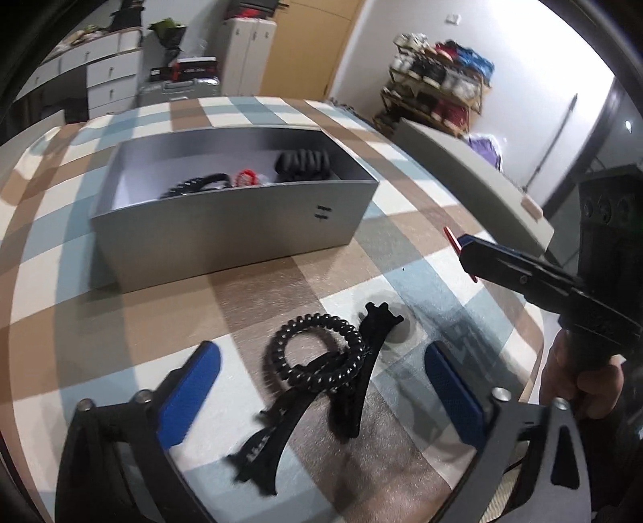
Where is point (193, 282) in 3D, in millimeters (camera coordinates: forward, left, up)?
(145, 83, -5)

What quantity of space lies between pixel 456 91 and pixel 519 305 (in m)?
1.360

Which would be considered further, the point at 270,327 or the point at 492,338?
the point at 492,338

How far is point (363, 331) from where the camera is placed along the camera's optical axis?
15.6cm

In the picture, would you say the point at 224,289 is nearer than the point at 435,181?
Yes

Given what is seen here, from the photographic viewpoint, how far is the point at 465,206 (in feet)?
1.328

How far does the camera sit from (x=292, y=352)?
0.139 metres

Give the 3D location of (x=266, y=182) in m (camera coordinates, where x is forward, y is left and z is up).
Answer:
(0.226, 0.054, 0.090)

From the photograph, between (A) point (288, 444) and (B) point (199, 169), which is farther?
(B) point (199, 169)

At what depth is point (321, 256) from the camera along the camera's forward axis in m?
0.192

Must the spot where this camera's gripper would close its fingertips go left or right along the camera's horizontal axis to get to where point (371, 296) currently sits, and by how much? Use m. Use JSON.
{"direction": "right", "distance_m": 0.037}

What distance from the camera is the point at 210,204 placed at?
0.112m

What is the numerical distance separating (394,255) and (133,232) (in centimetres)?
20.2

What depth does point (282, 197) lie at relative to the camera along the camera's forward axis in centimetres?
13.3

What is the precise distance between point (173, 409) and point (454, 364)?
104 mm

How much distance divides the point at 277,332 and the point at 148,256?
0.286ft

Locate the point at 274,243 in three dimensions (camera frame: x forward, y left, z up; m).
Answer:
(0.161, 0.032, 0.021)

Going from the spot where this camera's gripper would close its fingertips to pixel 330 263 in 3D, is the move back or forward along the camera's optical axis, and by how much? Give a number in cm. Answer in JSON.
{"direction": "forward", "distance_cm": 5.9}

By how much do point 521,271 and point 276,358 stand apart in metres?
0.136

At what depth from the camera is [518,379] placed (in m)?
0.171

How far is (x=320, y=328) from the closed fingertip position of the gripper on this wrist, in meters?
0.023

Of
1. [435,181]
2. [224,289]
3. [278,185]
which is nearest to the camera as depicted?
[278,185]

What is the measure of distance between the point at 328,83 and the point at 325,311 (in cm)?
255.9

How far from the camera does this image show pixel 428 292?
20.3 centimetres

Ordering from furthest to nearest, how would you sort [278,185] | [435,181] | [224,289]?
1. [435,181]
2. [224,289]
3. [278,185]

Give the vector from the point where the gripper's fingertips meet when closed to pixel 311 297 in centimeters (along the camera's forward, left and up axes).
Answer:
(3.6, 0.7, 1.9)

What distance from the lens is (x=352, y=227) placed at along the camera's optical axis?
0.190 metres
